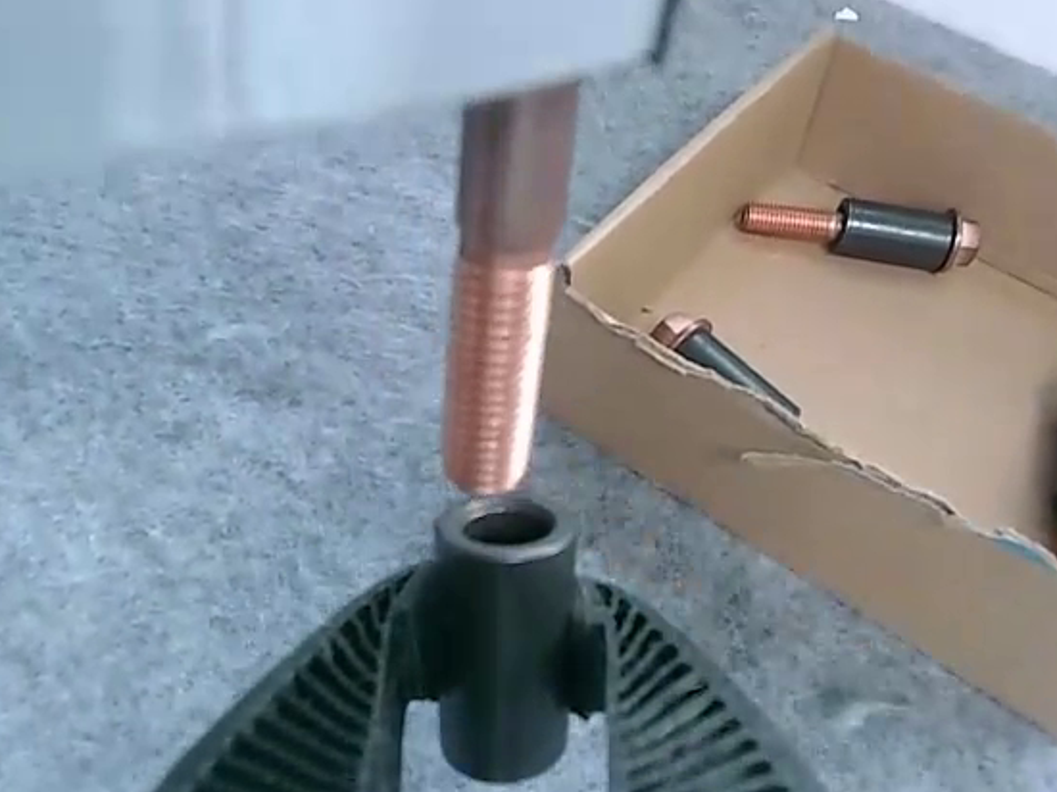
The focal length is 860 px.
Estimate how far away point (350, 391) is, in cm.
23.2
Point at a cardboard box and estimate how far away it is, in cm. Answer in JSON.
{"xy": [906, 491], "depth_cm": 17.4}
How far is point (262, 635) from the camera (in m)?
0.189
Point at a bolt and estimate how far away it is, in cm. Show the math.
Pixel: (931, 241)
Edge pixels: (739, 216), (979, 245)
Span in the image = sqrt((979 - 739)^2 + (245 - 216)^2) = 242 px
Physical span: about 7.5 cm
Depth = focal length * physical span / span in the image = 860 * 7.5 / 242 = 26.7 cm
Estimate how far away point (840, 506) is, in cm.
18.7
